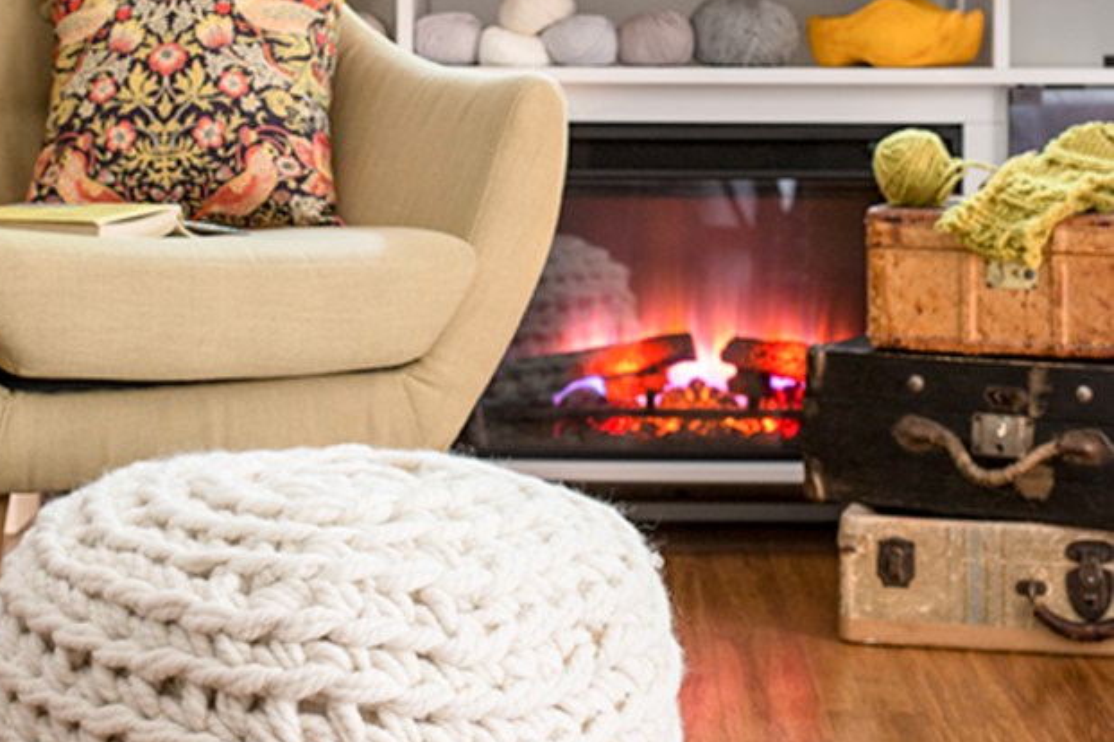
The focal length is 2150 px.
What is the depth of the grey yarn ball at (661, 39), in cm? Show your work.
Edges: (617, 39), (694, 39)
True size ~ 11.7 cm
Size in the image = 694 - 617 = 77 px
Depth = focal length * true size / size in the image = 2150 * 11.7 / 77 = 326.7 cm
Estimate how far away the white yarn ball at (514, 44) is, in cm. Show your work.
Edges: (478, 45), (547, 53)
True size ~ 10.7 cm
Size in the image = sqrt((547 - 478)**2 + (53 - 45)**2) = 69 px
Depth = focal length * true size / size in the image = 2150 * 10.7 / 69 = 333.4 cm
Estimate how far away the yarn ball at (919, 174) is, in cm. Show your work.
Edges: (871, 168), (967, 168)
True size ~ 12.2 cm
Size in the image = 967 - 871 = 96 px
Depth = focal length * true size / size in the image = 2150 * 12.2 / 96 = 273.2 cm
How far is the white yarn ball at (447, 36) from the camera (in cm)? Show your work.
Edges: (413, 38), (480, 38)
True size ~ 10.2 cm
Size in the image = 480 - 413 = 67 px
Depth = focal length * true size / size in the image = 2150 * 10.2 / 67 = 327.3 cm
